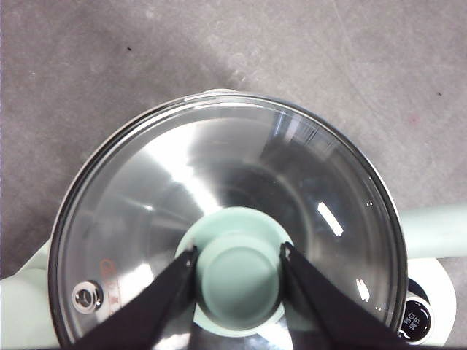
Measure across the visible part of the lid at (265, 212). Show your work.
True size: about 15.5 cm
Edge pixels: (56, 222), (392, 206)
Size in the image = sqrt((392 - 56)^2 + (222 - 206)^2) = 336 px
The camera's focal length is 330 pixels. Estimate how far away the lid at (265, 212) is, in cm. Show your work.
Distance from the camera = focal length * true size / size in the image = 330 * 15.5 / 336 = 15.2 cm
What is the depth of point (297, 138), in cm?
16.4
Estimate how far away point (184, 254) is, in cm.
11.0
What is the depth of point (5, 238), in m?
0.28
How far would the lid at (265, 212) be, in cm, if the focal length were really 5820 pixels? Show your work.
Distance from the camera = focal length * true size / size in the image = 5820 * 15.5 / 336 = 268.5 cm
